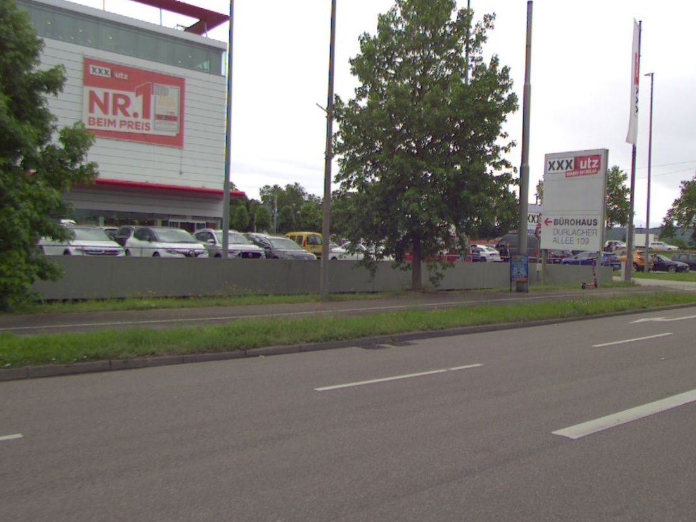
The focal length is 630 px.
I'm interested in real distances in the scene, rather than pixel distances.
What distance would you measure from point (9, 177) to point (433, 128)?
11.2m

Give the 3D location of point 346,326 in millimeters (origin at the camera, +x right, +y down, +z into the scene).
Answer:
(-23, 1160, 11591)

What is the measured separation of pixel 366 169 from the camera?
2075 centimetres

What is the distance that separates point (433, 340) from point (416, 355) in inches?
72.8

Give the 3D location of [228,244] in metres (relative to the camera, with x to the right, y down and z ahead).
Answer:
(-4.32, -0.59, 22.99)

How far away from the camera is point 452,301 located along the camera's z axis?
17.3 m

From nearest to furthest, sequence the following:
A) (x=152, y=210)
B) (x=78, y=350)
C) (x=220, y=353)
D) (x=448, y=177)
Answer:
(x=78, y=350) < (x=220, y=353) < (x=448, y=177) < (x=152, y=210)

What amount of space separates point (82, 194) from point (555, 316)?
64.8m

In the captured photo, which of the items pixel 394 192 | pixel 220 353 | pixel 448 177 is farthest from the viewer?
pixel 394 192

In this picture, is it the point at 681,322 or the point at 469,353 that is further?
the point at 681,322

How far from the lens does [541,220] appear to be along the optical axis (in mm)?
31267

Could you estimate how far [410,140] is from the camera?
18.6 m

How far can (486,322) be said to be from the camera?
44.2ft

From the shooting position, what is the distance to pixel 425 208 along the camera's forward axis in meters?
18.4

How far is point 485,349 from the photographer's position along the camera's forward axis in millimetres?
10494

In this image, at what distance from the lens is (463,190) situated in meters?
18.0

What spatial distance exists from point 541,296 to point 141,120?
209 ft

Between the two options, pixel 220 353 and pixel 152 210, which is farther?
pixel 152 210

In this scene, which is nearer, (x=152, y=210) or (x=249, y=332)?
(x=249, y=332)

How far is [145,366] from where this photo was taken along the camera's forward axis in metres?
8.91

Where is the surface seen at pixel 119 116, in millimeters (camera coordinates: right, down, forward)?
(-25584, -15571, 71617)

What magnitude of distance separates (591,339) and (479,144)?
10813 mm

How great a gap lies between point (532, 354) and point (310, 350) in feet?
11.9
